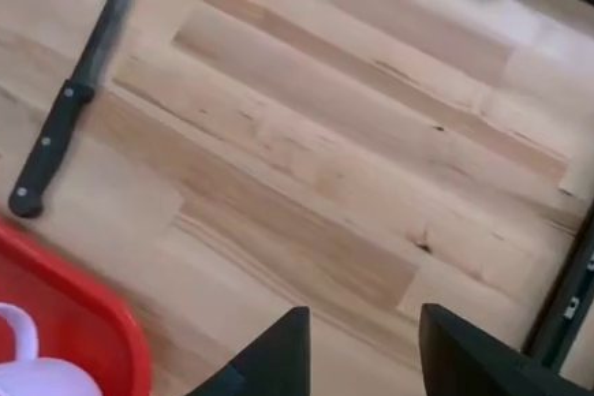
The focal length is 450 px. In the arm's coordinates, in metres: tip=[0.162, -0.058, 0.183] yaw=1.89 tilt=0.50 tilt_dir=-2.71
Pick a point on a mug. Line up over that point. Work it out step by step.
Mug: at (6, 387)
Where the gripper would land: (354, 314)
Error right in the image: about -0.173 m
Error up in the image: about -0.036 m
Image right, in the arm's axes = (cos(yaw), sin(yaw)) = (cos(1.89), sin(1.89)) = (-0.314, 0.949)
Image up, in the arm's axes = (-sin(yaw), cos(yaw)) = (-0.949, -0.314)
Move = error right * image right + error up * image up = -0.173 * (-0.314, 0.949) + (-0.036) * (-0.949, -0.314) = (0.088, -0.153) m
New position = tip + move = (0.162, -0.058) + (0.088, -0.153) = (0.250, -0.211) m
Distance to move = sqrt(0.088^2 + (-0.153)^2) = 0.177 m
Lined up to begin with (within 0.02 m)? 0.177 >= 0.02, so no
